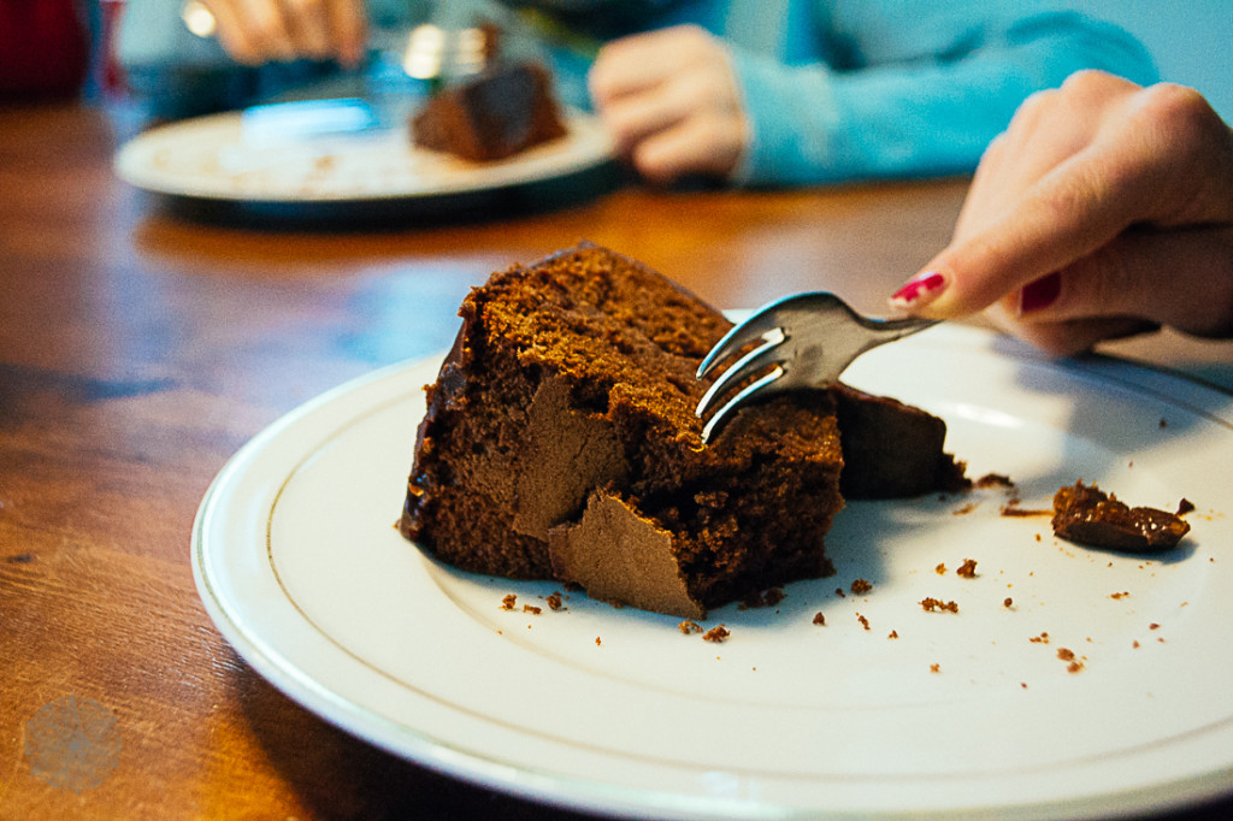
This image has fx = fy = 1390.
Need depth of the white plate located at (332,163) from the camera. 0.589 m
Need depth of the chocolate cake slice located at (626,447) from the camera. 0.291 m
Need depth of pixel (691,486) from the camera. 0.291 m
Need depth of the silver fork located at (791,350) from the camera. 0.308 m
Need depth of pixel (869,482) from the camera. 0.322 m
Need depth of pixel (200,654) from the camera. 0.277 m
